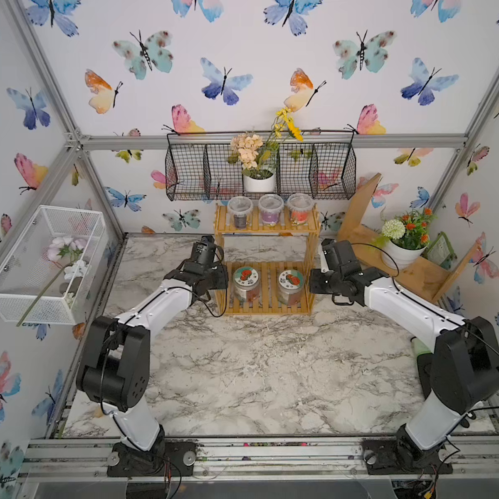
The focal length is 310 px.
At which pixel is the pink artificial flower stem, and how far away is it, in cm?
(64, 250), 75.8 cm
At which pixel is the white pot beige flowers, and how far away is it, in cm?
(258, 158), 88.3 cm
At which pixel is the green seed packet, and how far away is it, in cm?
(441, 252), 111.9 cm
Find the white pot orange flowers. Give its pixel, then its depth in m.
(403, 242), 0.973 m
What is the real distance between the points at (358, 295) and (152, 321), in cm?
41.0
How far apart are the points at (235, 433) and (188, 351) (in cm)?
26.5
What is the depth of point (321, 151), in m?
0.96
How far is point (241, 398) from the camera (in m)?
0.85
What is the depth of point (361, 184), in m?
1.08
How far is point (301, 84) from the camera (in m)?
0.86
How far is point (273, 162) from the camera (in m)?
0.92
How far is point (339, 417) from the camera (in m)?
0.82
